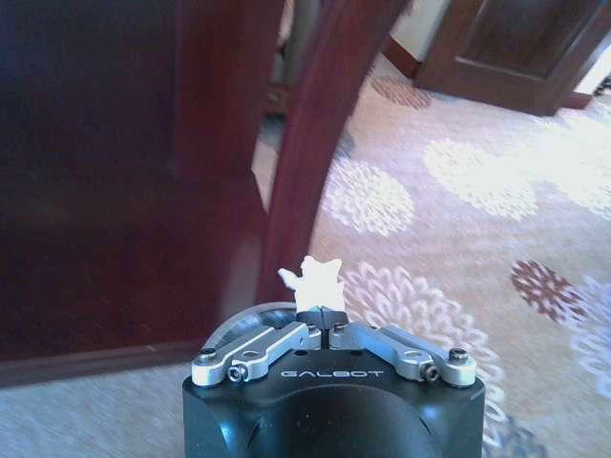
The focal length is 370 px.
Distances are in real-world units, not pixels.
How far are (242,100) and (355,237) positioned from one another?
448 millimetres

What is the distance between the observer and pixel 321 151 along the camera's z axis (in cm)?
46.8

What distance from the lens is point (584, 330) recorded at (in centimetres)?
96.1

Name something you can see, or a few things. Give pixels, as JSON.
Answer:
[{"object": "crumpled white paper scrap", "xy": [309, 275]}]

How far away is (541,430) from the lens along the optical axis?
2.416 ft

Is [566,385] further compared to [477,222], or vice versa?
[477,222]

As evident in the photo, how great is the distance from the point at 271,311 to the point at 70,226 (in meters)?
0.48

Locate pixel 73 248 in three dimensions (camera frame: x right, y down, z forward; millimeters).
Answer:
(-426, 32, 694)

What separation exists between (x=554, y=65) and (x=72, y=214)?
7.003ft

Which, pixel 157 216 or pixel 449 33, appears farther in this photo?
pixel 449 33

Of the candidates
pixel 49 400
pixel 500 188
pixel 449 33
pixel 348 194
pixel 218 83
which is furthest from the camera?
pixel 449 33

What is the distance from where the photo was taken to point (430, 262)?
3.239 feet

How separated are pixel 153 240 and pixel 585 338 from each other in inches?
42.10

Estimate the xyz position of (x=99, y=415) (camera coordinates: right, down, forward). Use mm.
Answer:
(-316, 289, 580)

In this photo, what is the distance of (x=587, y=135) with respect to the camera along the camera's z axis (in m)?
1.96

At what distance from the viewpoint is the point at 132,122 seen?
2.325 ft

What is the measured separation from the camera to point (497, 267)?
104.4 centimetres

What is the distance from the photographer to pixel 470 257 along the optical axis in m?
1.05
